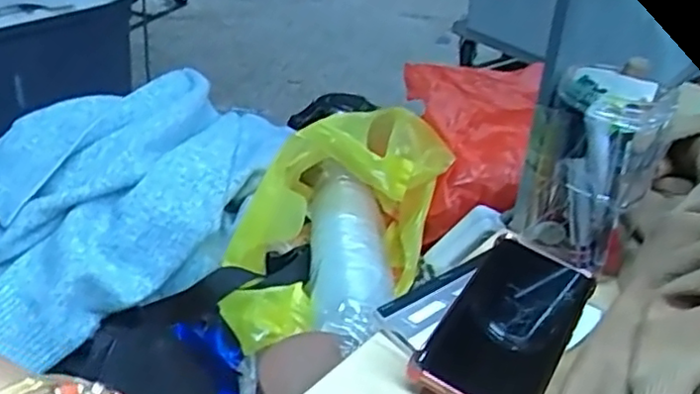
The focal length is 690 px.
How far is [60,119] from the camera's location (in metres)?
0.683

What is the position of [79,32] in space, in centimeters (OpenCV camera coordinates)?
(-57.9, -35.3, 146.6)

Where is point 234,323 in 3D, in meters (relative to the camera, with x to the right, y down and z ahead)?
(-0.096, 0.105, 0.569)

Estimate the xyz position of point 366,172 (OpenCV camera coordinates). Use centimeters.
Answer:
(1.5, -2.1, 59.6)

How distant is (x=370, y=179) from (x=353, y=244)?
6.0cm

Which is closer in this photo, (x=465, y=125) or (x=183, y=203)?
(x=183, y=203)

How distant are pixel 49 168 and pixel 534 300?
441mm

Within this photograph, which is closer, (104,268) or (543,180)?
(543,180)

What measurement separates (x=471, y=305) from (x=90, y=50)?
4.031 feet

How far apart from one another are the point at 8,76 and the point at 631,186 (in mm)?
1330

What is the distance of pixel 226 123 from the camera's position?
76.4 centimetres

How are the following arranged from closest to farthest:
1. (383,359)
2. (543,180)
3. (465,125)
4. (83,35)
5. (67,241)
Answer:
(383,359) < (543,180) < (67,241) < (465,125) < (83,35)

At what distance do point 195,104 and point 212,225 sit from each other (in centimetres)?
14.2

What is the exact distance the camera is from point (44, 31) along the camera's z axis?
4.680ft

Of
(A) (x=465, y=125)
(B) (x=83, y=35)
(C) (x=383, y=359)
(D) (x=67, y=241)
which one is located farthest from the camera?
(B) (x=83, y=35)

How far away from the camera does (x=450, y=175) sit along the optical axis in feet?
2.202

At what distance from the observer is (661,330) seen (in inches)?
17.29

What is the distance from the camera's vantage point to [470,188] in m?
0.669

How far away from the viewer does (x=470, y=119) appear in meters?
0.811

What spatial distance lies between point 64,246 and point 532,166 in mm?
394

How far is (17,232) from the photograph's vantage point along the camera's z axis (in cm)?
60.7

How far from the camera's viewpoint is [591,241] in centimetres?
51.7
